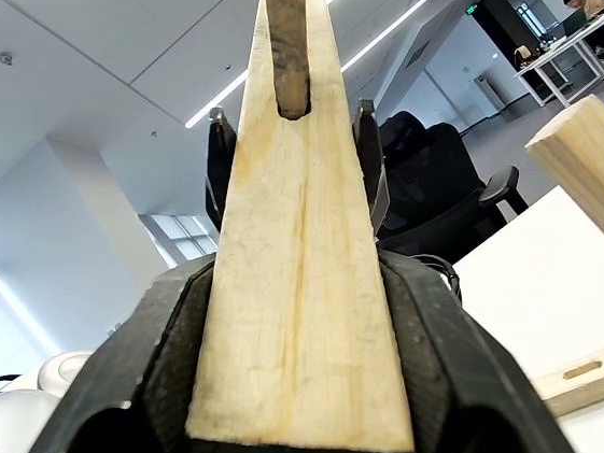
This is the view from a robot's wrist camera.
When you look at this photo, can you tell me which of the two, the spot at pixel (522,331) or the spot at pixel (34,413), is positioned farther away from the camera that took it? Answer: It would be the spot at pixel (522,331).
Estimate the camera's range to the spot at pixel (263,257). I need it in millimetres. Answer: Roughly 79 millimetres.
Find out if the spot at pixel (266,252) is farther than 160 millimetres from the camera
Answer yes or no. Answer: no
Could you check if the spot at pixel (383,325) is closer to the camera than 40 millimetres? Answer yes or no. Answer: no
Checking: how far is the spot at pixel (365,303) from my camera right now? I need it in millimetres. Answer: That's 70 millimetres.
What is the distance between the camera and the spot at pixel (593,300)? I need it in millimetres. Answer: About 366 millimetres.
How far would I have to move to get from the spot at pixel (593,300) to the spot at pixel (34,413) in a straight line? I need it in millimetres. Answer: Roughly 537 millimetres in a straight line.
